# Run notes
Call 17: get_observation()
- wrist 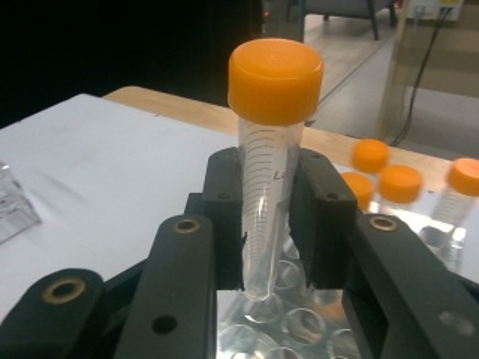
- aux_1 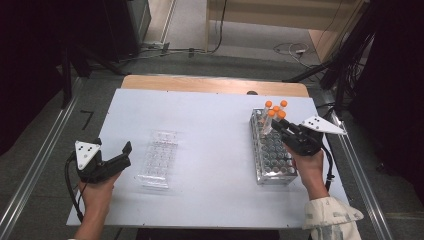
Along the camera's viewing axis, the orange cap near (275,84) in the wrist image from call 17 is 64 mm out.
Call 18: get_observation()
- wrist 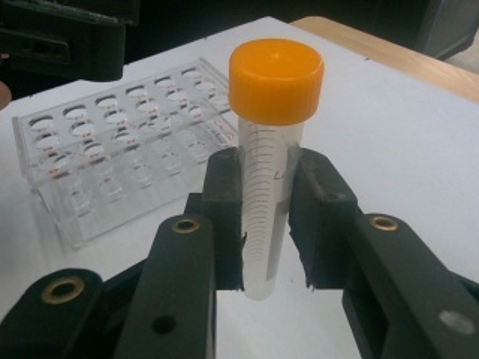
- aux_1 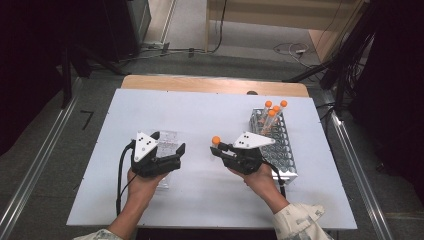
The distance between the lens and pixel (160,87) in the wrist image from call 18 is 257 mm.
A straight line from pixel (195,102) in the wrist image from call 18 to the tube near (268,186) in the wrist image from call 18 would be 174 mm long.
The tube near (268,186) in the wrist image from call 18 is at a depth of 81 mm.
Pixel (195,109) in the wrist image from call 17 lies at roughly 576 mm from the camera.
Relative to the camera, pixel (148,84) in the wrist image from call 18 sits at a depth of 260 mm.
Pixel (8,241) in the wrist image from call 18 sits 246 mm from the camera.
